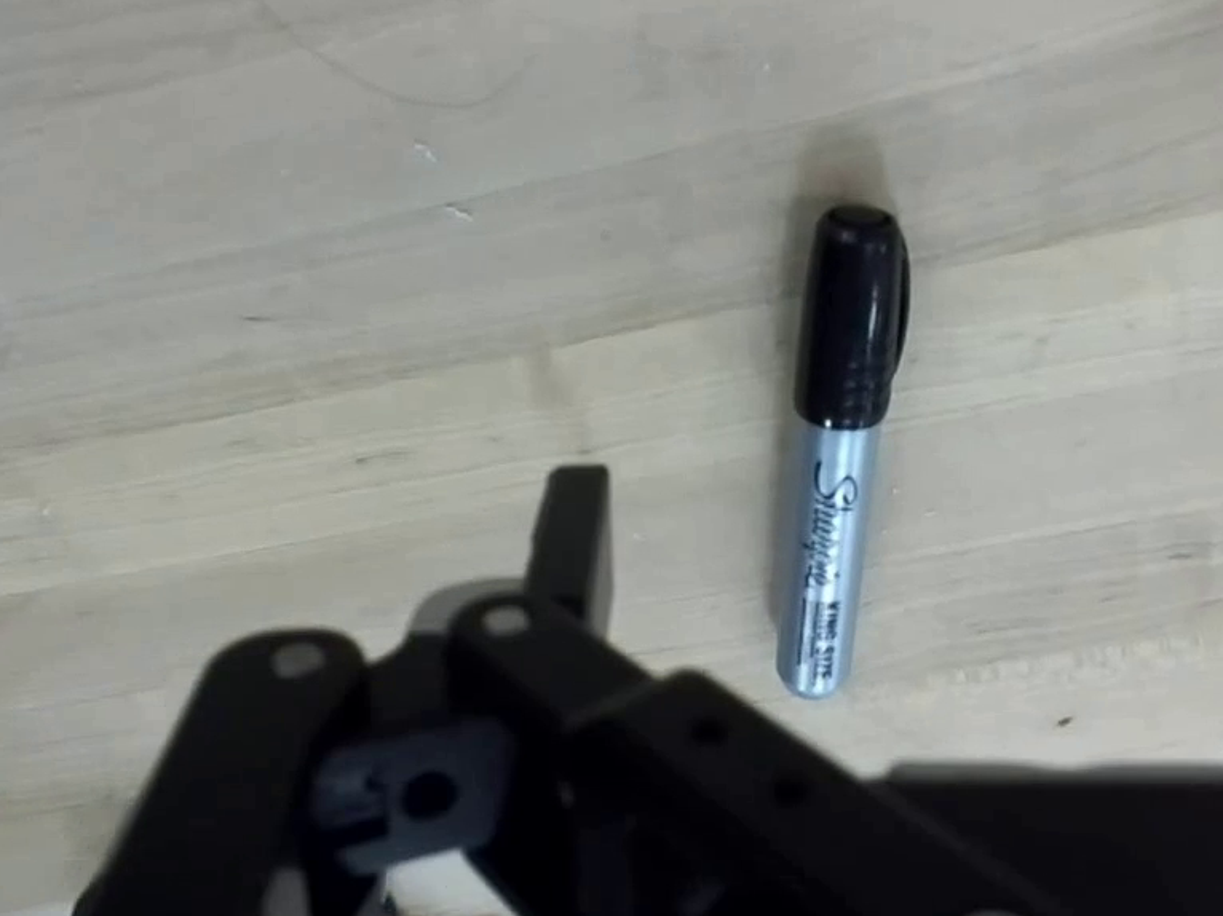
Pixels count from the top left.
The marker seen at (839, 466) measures 2.2 cm across.
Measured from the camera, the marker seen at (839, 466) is 28.6 cm away.
